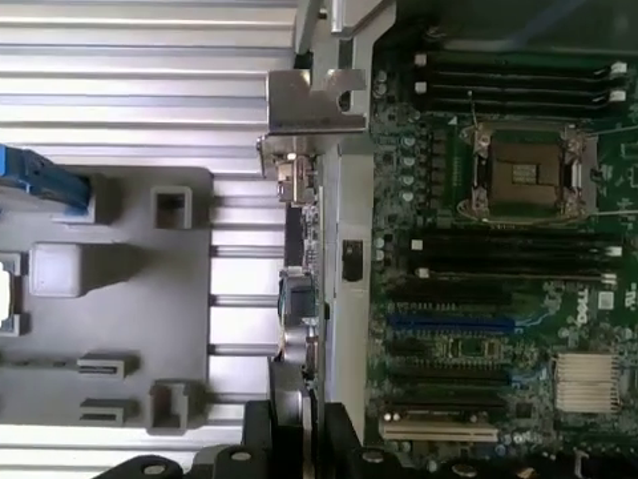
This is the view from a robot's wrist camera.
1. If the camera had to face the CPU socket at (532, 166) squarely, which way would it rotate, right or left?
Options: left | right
right
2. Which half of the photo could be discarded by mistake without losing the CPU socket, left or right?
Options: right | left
left
